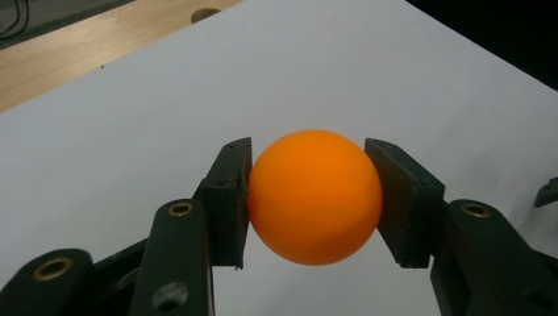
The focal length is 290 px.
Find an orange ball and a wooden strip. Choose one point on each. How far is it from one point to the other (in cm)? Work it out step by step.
Orange ball: at (324, 227), depth ≈ 7.9 cm
Wooden strip: at (53, 58), depth ≈ 30.5 cm
Offset across the image ≈ 28.5 cm
Depth offset = 30.5 − 7.9 = 22.6 cm
Distance = √(offset across the image² + depth offset²) = √(28.5² + 22.6²) = 36.4 cm
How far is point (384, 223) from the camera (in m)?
0.09
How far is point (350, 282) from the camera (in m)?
0.22
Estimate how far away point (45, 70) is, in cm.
29.6
